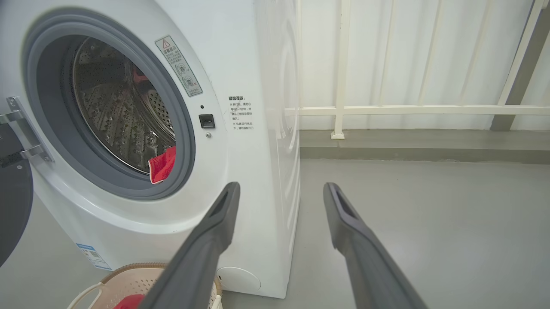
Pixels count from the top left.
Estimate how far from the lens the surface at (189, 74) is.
about 29.4 centimeters
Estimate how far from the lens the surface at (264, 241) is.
about 41.6 centimeters
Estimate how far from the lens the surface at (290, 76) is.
about 47.8 centimeters
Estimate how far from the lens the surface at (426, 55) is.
about 102.8 centimeters
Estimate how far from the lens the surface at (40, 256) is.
about 73.1 centimeters
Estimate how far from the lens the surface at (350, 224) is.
about 7.9 centimeters
